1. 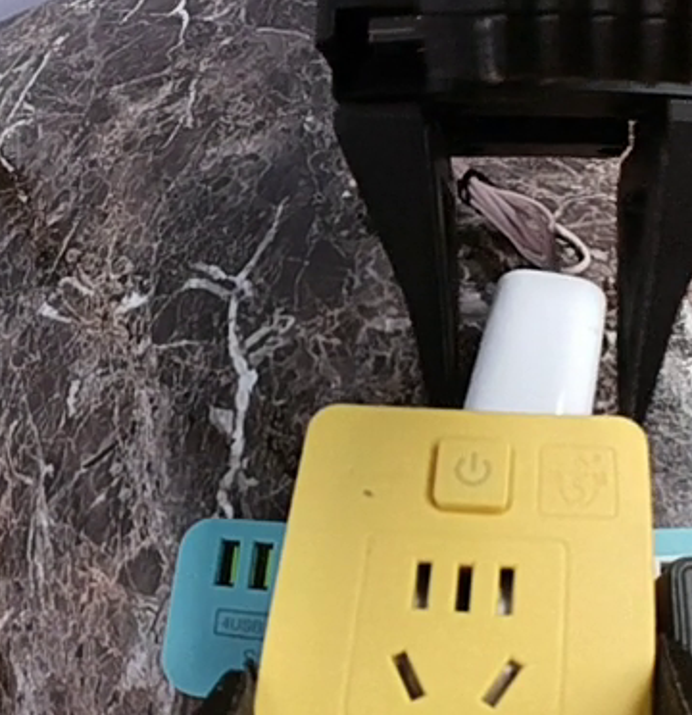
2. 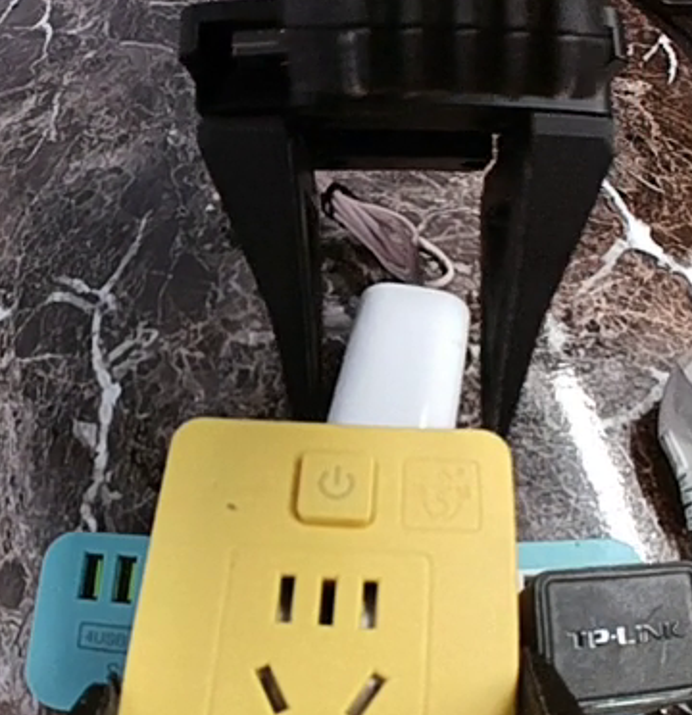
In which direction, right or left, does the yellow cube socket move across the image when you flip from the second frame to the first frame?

Right

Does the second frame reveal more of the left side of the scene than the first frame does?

No

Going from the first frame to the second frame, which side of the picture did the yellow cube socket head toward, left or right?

Left

